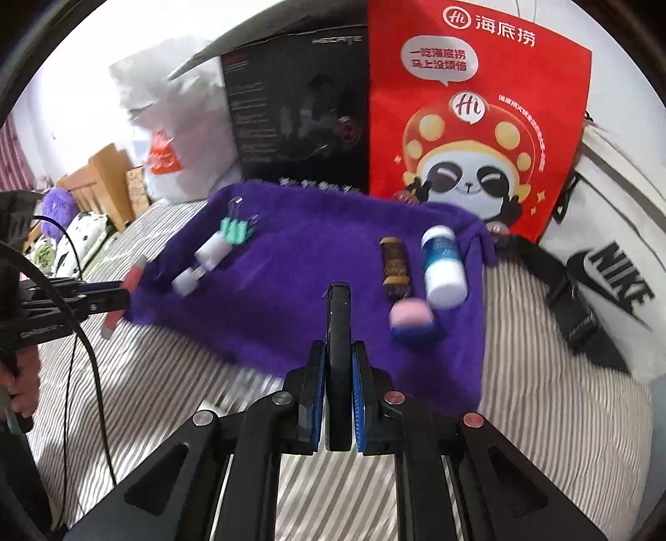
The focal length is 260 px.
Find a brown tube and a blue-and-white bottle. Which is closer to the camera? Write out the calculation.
Brown tube: at (395, 266), depth ≈ 23.6 cm
Blue-and-white bottle: at (442, 266), depth ≈ 20.4 cm
Compare the depths: 20.4 < 23.6
Closer: blue-and-white bottle
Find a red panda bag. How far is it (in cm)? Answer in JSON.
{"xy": [478, 116], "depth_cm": 18.2}
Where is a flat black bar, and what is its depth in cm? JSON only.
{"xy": [338, 358], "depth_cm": 11.1}
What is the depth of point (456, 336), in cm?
18.8
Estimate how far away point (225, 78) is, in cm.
24.2
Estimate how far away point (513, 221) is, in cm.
24.4
